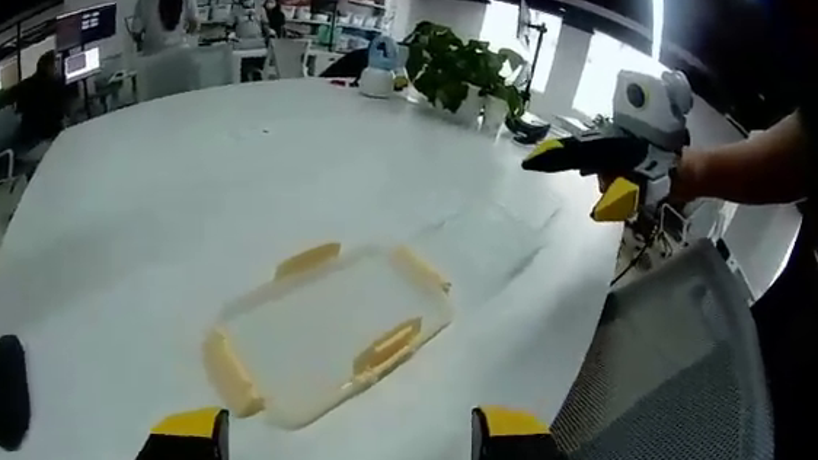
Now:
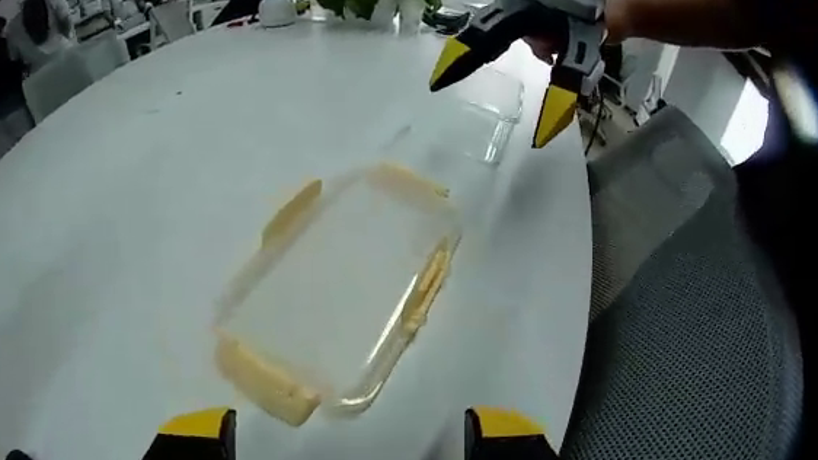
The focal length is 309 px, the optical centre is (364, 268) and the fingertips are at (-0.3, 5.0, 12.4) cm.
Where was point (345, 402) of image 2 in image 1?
[286, 415]
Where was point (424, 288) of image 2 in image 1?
[382, 353]
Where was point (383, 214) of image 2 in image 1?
[383, 288]
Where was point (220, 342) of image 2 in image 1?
[211, 334]
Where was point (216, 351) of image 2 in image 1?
[204, 339]
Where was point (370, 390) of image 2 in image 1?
[308, 415]
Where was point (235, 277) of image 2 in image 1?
[244, 293]
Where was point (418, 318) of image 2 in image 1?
[371, 375]
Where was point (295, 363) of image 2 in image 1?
[256, 370]
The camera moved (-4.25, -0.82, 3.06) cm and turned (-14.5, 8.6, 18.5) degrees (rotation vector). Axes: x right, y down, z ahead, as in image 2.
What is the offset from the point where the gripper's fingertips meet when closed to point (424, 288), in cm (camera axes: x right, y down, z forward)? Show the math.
In image 1: (382, 353)
Lens distortion: small
With the camera's turn undone = (382, 353) rotated by (14.5, -8.6, -18.5) degrees = (349, 271)
Disparity in x = 349 - 424 = -75 px
Pixels from centre = 349 - 364 = -15 px
Depth = (focal length * move right - pixels from centre * move ahead) / disparity = (309 * (-4.25) - (-15) * 3.06) / (-75) = (-1313.25 - (-45.9)) / (-75) = -1267.35 / (-75) = 16.9 cm
Right of the camera = (x - centre x) * depth / focal length = (424 - 364) * 16.9 / 309 = 3.3 cm
Down from the camera = (y - centre y) * depth / focal length = (288 - 268) * 16.9 / 309 = 1.1 cm
Offset = (right, down, depth) - fingertips = (3.3, 1.1, 16.9) - (-0.3, 5.0, 12.4) = (3.6, -3.9, 4.5) cm
If I closed now, would that point be between the fingertips? no
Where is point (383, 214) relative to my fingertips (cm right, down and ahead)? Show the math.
In image 1: (383, 288)
Lens distortion: small
With the camera's turn undone = (383, 288) rotated by (14.5, -8.6, -18.5) degrees = (330, 211)
Disparity in x = 330 - 383 = -53 px
Pixels from centre = 330 - 364 = -34 px
Depth = (focal length * move right - pixels from centre * move ahead) / disparity = (309 * (-4.25) - (-34) * 3.06) / (-53) = (-1313.25 - (-104.04)) / (-53) = -1209.21 / (-53) = 22.8 cm
Right of the camera = (x - centre x) * depth / focal length = (383 - 364) * 22.8 / 309 = 1.4 cm
Down from the camera = (y - centre y) * depth / focal length = (214 - 268) * 22.8 / 309 = -4.0 cm
Offset = (right, down, depth) - fingertips = (1.4, -4.0, 22.8) - (-0.3, 5.0, 12.4) = (1.7, -9.0, 10.4) cm
If I closed now, would that point be between the fingertips? no
